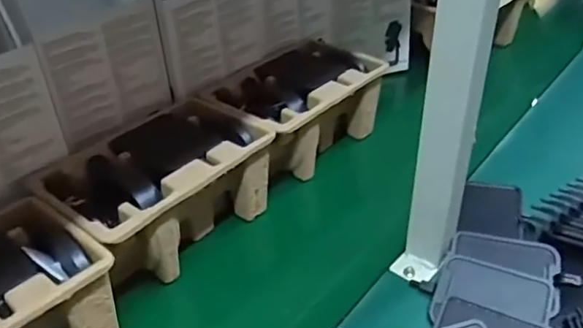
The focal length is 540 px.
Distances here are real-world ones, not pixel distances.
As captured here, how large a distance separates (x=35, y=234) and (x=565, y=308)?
0.490 meters

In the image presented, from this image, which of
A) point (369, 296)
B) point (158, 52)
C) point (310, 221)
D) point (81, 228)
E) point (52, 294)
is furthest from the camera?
point (310, 221)

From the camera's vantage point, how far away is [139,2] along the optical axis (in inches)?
24.27

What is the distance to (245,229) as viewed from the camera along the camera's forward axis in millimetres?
639

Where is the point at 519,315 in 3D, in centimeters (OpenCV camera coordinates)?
(20.4, 13.6, 49.0)

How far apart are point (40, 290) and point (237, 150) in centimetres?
23.3

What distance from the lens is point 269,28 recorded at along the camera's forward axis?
751 mm

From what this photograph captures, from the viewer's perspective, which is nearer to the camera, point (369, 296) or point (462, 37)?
point (462, 37)

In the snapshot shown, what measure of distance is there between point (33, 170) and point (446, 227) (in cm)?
41.6

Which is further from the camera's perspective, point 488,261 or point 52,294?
point 488,261

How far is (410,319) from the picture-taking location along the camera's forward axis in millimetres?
506

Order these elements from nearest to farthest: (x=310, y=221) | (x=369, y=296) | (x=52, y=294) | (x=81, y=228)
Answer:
(x=52, y=294), (x=81, y=228), (x=369, y=296), (x=310, y=221)

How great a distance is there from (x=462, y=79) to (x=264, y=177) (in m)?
0.259

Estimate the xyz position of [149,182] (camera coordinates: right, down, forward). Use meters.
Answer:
(-0.139, 0.019, 0.529)

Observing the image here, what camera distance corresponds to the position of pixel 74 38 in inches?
22.13

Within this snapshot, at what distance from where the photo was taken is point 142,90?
649mm

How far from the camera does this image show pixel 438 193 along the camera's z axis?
1.678 feet

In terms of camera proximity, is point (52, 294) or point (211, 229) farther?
point (211, 229)

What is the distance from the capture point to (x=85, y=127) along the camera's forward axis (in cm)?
60.5

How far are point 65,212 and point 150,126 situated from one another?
158mm

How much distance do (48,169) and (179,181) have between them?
5.40 inches

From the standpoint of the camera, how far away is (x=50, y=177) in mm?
531

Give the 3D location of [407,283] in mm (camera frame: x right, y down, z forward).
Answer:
(114, 118, 539)
